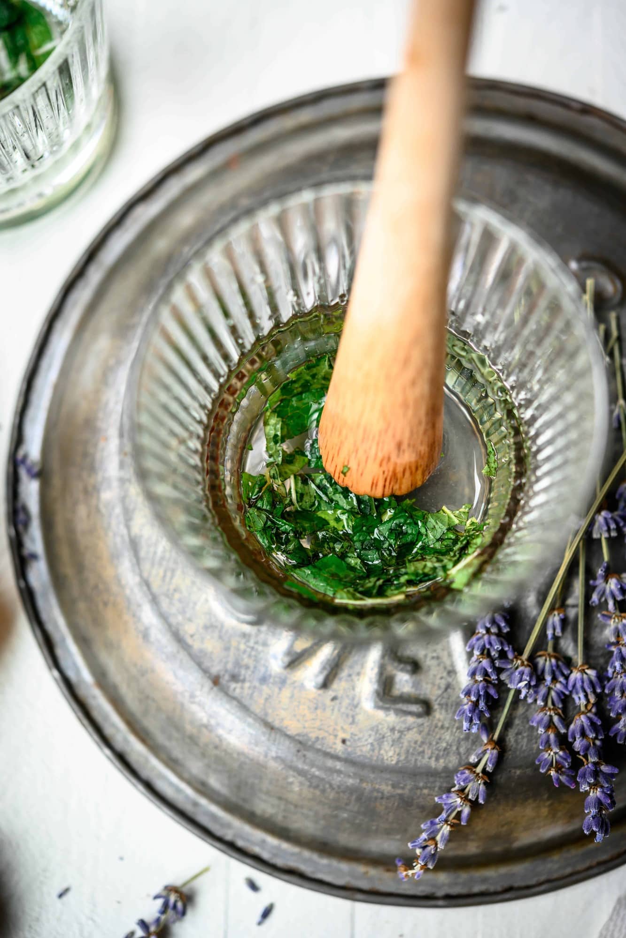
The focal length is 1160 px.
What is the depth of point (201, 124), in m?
0.276
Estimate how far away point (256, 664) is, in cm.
24.1
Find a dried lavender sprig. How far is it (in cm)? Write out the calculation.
Location: (569, 557)
Opposite edges: (522, 656), (624, 450)
Apparent size = √((624 − 522)² + (656 − 450)²) = 230 px
Actual size ≈ 4.7 cm
Distance from the camera = focal length × actual size / apparent size = 1160 × 4.7 / 230 = 23.7 cm
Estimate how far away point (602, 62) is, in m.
0.278
